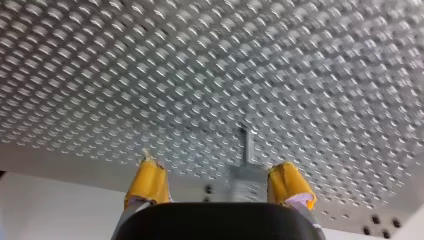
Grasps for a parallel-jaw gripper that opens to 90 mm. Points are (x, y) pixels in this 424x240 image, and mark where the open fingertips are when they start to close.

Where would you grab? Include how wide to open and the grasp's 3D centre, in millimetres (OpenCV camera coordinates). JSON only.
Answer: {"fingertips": [[235, 149], [260, 150]], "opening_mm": 30, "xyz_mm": [42, 26, 368]}

